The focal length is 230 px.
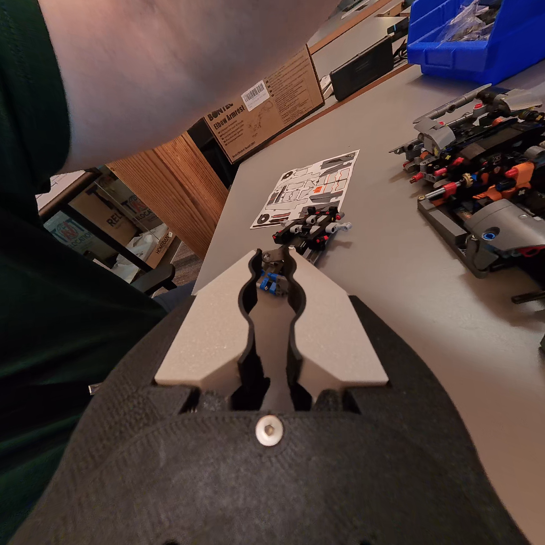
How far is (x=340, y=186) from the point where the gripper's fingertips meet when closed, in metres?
0.232

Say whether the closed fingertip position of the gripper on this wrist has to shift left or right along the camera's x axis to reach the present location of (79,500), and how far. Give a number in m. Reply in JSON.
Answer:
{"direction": "left", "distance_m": 0.034}

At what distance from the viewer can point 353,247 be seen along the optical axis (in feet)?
0.807

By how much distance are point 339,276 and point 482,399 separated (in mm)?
132

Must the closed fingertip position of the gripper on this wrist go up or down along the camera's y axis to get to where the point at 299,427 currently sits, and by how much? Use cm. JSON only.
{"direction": "down", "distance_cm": 4.9}

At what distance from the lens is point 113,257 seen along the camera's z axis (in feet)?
8.672

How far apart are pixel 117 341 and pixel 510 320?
35.8 centimetres

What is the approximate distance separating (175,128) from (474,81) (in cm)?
41.6

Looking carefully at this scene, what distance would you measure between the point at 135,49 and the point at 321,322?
0.223m

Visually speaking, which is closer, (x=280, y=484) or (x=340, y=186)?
(x=280, y=484)

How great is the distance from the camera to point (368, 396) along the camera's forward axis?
6.0cm

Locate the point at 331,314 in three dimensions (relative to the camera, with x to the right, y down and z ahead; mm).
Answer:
(22, 16, 85)

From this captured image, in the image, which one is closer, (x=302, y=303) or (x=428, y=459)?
(x=428, y=459)

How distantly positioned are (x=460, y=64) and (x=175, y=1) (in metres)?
0.388

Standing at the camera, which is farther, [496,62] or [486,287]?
[496,62]

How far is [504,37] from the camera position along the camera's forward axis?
264 mm

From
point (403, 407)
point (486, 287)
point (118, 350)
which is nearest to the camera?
point (403, 407)

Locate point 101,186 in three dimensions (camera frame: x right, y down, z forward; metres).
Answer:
(-1.932, -0.975, 2.587)

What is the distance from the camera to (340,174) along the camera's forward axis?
351 millimetres

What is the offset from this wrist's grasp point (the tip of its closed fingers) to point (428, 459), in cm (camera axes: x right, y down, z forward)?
(3.1, 5.2, -10.7)

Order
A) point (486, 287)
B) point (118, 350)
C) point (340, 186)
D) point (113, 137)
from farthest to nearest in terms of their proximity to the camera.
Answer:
point (340, 186), point (118, 350), point (113, 137), point (486, 287)

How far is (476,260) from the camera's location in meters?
0.159

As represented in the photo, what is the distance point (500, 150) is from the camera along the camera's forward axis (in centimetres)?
18.7

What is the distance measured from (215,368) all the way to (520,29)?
0.469m

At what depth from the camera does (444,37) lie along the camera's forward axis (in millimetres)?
356

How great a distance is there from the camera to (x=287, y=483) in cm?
4.2

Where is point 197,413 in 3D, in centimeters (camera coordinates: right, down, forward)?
(-1.7, 3.2, 5.2)
